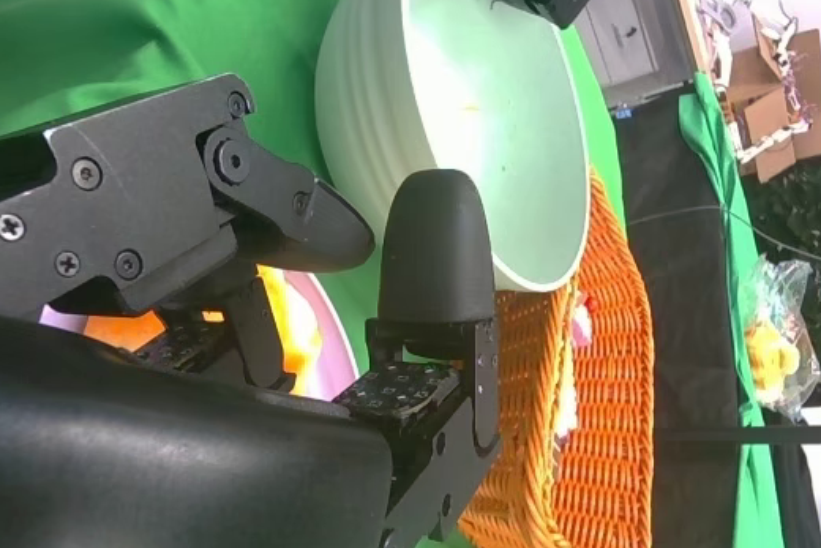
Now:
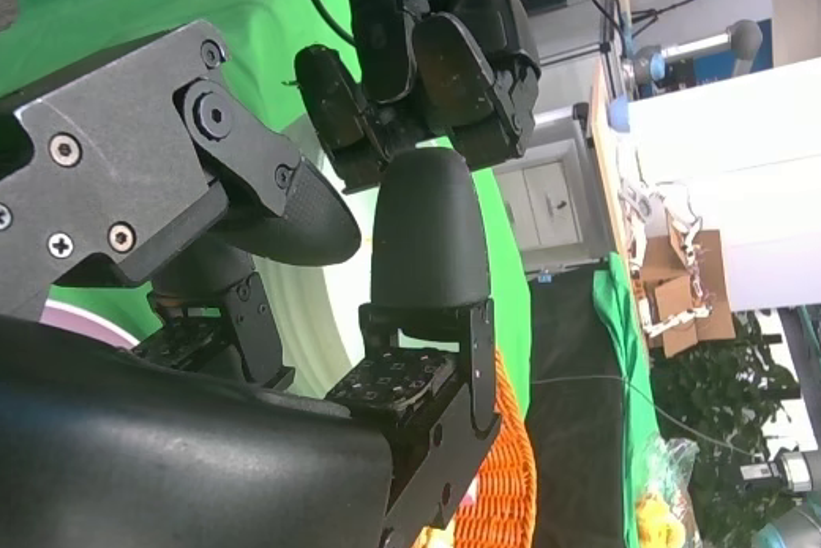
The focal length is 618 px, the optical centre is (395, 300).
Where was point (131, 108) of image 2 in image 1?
moved
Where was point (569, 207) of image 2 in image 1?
[640, 33]
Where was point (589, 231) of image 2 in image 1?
[665, 56]
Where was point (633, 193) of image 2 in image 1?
[714, 3]
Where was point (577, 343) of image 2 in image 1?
[666, 177]
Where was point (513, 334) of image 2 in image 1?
[603, 172]
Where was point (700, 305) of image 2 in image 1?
[797, 120]
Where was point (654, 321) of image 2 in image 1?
[745, 145]
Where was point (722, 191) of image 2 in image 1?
out of view
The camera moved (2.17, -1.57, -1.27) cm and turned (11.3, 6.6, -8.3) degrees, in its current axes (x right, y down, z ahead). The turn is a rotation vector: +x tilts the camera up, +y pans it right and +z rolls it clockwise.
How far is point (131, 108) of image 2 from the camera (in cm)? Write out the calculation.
Same point in image 1: it moved, so can't triangulate
Depth by eye ≈ 9.8 cm
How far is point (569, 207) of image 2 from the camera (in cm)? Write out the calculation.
Same point in image 1: (640, 33)
Lens distortion: small
Corrected for the turn = (640, 33) rotated by (-11.3, -6.6, 8.3) degrees = (574, 204)
Disparity in x = 574 − 569 = 5 px, too small to triangulate
Depth by eye ≈ 221.2 cm
